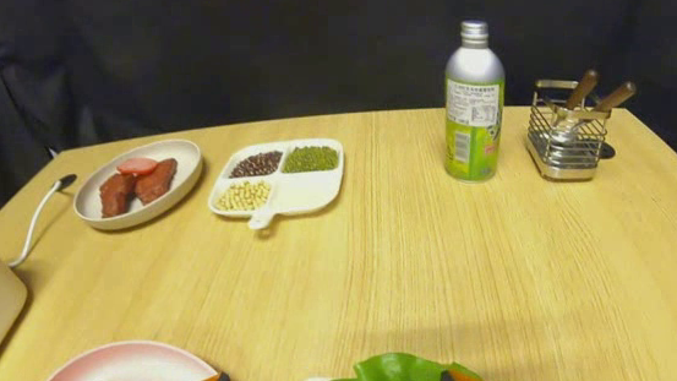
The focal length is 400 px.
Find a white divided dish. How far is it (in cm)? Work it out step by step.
Location: (278, 180)
Edge pixels: (208, 202), (344, 161)
Size in the image = sqrt((344 - 208)^2 + (202 - 161)^2) = 142 px
Real size: about 17.3 cm
Depth = focal length * real size / size in the image = 400 * 17.3 / 142 = 48.7 cm
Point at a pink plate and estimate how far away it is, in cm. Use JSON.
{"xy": [132, 374], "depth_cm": 27.0}
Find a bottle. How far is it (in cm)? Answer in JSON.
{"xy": [474, 105], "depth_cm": 36.6}
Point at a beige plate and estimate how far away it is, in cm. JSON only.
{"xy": [138, 184], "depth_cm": 51.5}
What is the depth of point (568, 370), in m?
0.236
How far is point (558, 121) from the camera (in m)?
0.379
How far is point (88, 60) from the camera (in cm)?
76.3
